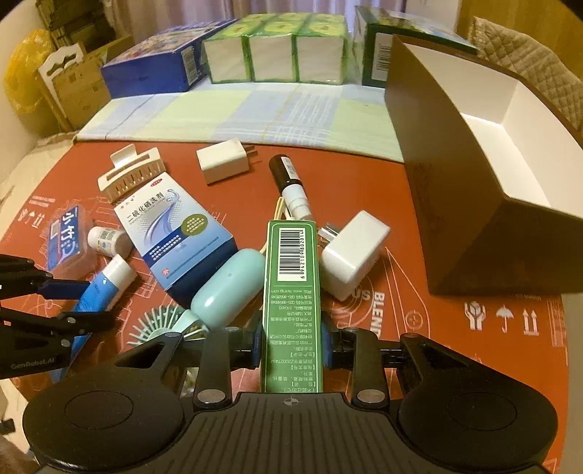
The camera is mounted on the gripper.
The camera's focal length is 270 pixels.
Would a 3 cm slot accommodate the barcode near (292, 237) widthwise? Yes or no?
yes
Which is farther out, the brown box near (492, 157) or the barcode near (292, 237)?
brown box
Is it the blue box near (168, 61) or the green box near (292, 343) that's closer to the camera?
green box
